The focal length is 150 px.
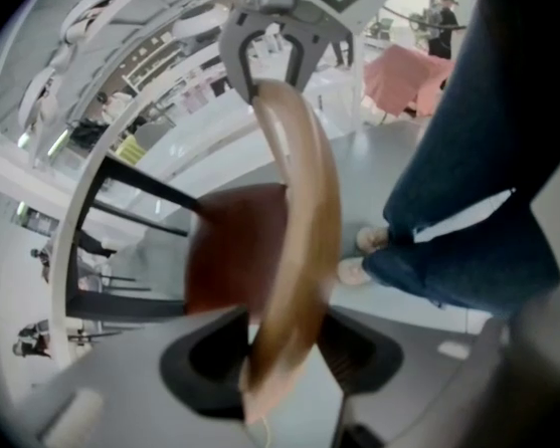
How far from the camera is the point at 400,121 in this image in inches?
33.96

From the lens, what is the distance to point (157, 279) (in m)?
0.938

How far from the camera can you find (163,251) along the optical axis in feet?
3.320

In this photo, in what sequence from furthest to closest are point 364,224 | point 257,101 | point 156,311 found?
point 364,224
point 156,311
point 257,101

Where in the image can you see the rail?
(296, 225)

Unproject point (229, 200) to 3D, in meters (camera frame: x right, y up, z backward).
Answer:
(-0.148, 0.071, -0.432)

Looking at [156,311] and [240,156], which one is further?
[240,156]

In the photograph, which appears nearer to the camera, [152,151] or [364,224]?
[364,224]

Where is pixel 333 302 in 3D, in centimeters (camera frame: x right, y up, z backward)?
(25.5, -37.6, -64.5)

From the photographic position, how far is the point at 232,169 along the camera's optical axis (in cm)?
128.4

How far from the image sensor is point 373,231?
25.26 inches

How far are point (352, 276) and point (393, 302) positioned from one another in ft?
0.802

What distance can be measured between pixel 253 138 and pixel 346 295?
1519mm

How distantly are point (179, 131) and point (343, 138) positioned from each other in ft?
4.008

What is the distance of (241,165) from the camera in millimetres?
1274

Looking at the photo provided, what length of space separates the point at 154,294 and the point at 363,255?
4.793 feet

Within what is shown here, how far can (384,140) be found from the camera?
84.8cm

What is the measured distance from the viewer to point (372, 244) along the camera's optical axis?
63.1 centimetres
